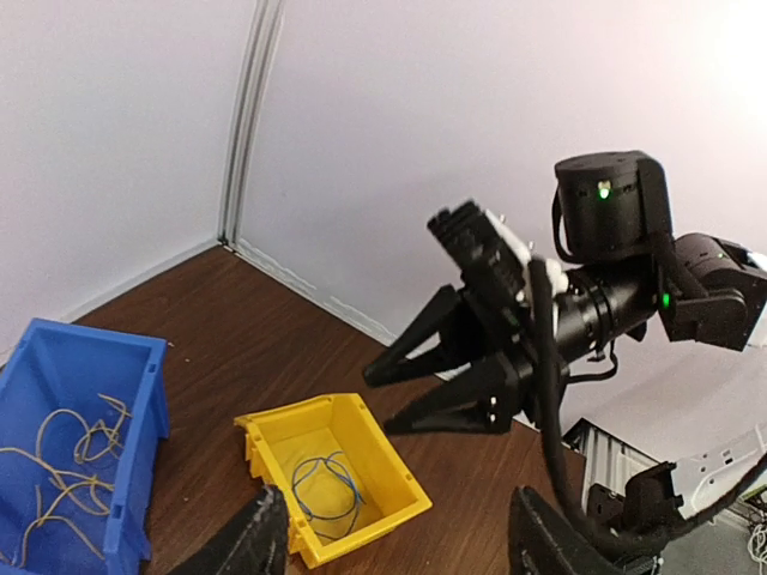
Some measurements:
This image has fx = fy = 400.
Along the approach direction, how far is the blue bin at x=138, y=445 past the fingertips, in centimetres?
12.1 centimetres forward.
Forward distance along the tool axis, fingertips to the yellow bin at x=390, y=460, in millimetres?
Estimated 203 millimetres.
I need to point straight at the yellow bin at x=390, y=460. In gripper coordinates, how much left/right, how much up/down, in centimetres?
It's 0.7 centimetres left and 20.0 centimetres down.
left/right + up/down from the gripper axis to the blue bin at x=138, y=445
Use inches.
You'd move 7.8 inches left and 4.7 inches down.
